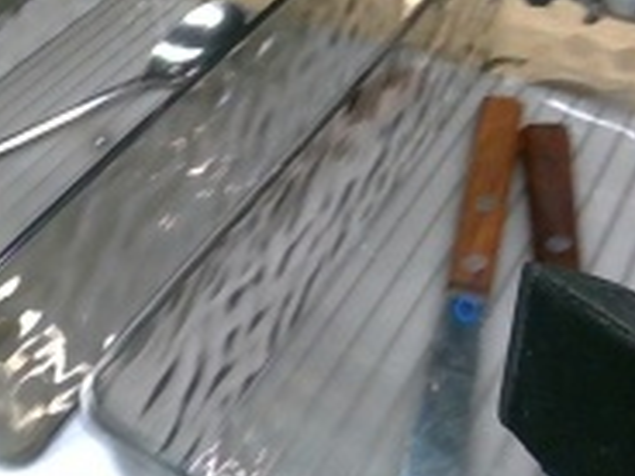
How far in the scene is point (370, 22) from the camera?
0.313 meters

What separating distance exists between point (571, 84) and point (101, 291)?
8.55 inches

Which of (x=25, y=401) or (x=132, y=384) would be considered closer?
(x=132, y=384)

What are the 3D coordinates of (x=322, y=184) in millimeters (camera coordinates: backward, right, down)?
(-218, 0, -15)

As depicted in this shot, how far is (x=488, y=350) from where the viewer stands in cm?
24.3

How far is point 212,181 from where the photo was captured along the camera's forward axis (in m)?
0.242

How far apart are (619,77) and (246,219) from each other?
0.204 meters

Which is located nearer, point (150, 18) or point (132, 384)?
point (132, 384)

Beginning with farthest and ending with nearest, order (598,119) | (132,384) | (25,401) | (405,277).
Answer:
(598,119), (405,277), (25,401), (132,384)

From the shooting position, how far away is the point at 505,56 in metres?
0.337

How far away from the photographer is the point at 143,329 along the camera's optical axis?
0.505 ft

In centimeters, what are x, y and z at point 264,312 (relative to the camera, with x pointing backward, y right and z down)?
(-21.6, -1.6, 2.1)

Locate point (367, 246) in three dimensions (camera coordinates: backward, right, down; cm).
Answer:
(-27.0, 1.6, 0.3)

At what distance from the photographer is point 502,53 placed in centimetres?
33.6

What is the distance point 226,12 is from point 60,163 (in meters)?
0.099

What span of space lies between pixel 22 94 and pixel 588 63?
0.785 ft

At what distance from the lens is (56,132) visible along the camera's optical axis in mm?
309

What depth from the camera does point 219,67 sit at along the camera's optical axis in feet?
0.713

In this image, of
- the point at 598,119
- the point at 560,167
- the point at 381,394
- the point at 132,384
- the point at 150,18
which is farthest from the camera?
the point at 150,18

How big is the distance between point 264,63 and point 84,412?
0.456 ft

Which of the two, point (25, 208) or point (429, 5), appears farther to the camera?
point (25, 208)

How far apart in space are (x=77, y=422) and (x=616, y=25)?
0.818 feet

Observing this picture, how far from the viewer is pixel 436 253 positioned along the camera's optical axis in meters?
0.269
